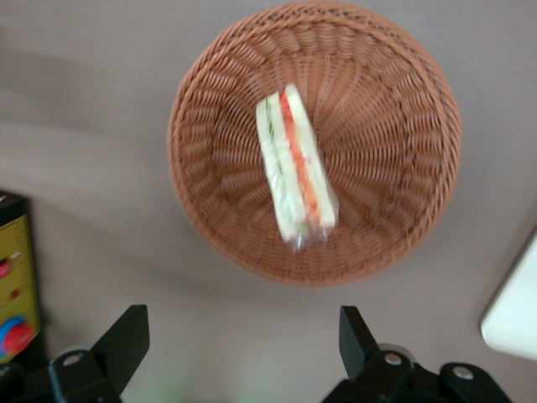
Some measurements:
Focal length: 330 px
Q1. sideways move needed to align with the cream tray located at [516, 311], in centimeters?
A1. right by 33.0 cm

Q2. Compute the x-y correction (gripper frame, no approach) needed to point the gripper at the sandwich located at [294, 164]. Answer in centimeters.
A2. right by 3.4 cm and up by 6.7 cm

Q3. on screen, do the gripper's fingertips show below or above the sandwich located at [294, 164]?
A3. below

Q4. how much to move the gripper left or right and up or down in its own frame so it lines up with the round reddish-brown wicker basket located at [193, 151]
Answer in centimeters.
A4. left by 7.3 cm and up by 7.8 cm

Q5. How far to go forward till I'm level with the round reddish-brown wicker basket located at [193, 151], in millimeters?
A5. approximately 217 mm

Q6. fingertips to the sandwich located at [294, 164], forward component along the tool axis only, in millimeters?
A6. approximately 144 mm

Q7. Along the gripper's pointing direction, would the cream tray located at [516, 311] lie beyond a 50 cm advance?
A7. no

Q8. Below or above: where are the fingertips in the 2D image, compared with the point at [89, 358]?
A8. above

